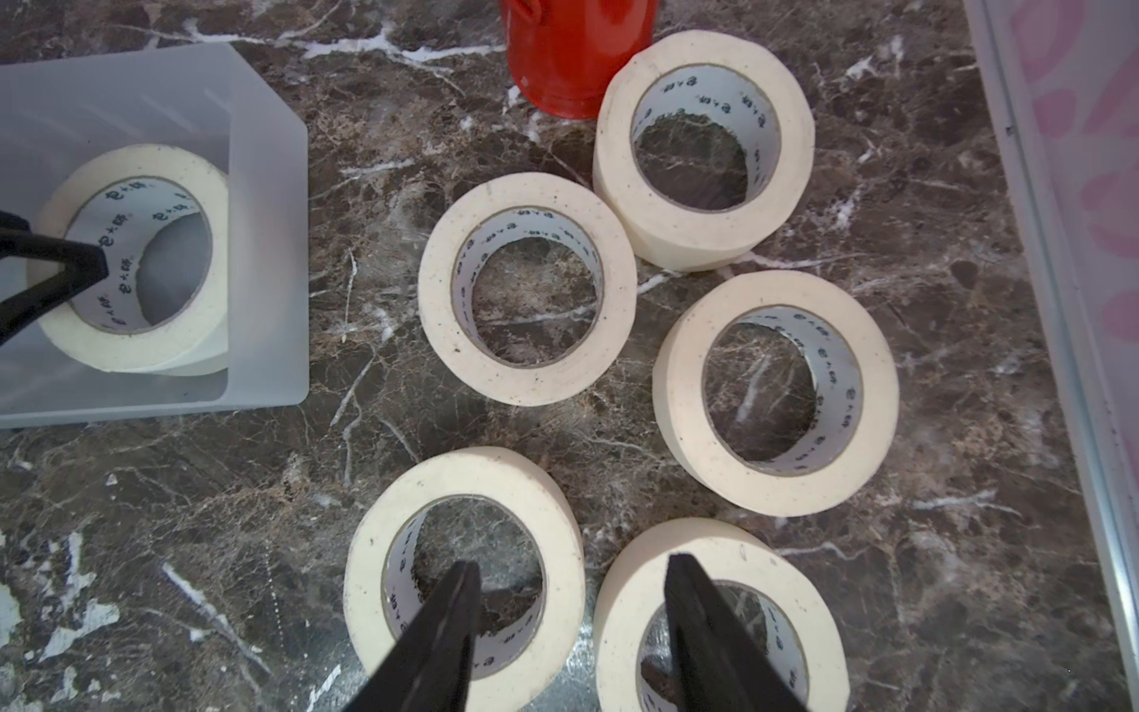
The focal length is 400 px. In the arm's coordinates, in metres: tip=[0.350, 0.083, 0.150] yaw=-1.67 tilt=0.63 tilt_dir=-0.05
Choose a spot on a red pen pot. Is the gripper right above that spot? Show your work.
Red pen pot: at (571, 40)
Going straight down, the gripper lands at: (574, 493)
Error right in the image ≈ -0.002 m
Error up in the image ≈ 0.214 m
Image right, in the arm's axes = (cos(yaw), sin(yaw)) = (cos(-1.67), sin(-1.67)) = (-0.099, -0.995)
Image up, in the arm's axes = (-sin(yaw), cos(yaw)) = (0.995, -0.099)
Move = error right · image right + error up · image up = -0.002 · (-0.099, -0.995) + 0.214 · (0.995, -0.099) = (0.213, -0.019) m
New position = tip + move = (0.350, 0.083) + (0.213, -0.019) = (0.563, 0.064) m
Distance to move = √(0.213² + (-0.019)²) = 0.214 m
Lined up (within 0.02 m)? 0.214 ≥ 0.02, so no
